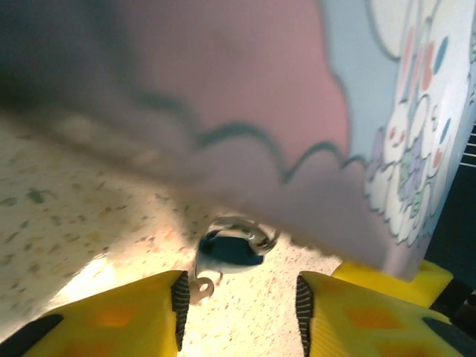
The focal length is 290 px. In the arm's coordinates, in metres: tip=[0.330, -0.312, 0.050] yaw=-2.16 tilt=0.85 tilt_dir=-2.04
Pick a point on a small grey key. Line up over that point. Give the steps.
Small grey key: at (200, 286)
Where the gripper would land: (171, 239)
Error right in the picture ≈ 0.013 m
Error up in the picture ≈ -0.034 m
Picture right, in the arm's axes = (cos(yaw), sin(yaw)) = (cos(-2.16), sin(-2.16)) = (-0.556, -0.831)
Picture up, in the arm's axes = (-sin(yaw), cos(yaw)) = (0.831, -0.556)
Move = error right × picture right + error up × picture up = 0.013 × (-0.556, -0.831) + (-0.034) × (0.831, -0.556) = (-0.035, 0.008) m
Target = tip + move = (0.330, -0.312) + (-0.035, 0.008) = (0.295, -0.304) m
Length of the move = √((-0.035)² + 0.008²) = 0.036 m
Already lined up (within 0.02 m)? 0.036 ≥ 0.02, so no
